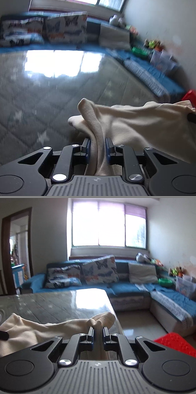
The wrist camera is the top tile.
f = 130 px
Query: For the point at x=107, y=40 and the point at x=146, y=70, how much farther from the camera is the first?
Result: 0.41 m
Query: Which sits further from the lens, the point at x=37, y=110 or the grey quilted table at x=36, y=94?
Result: The grey quilted table at x=36, y=94
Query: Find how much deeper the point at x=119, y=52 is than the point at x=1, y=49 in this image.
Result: 0.79 m
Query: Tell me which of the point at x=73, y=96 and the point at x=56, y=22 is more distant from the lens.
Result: The point at x=56, y=22
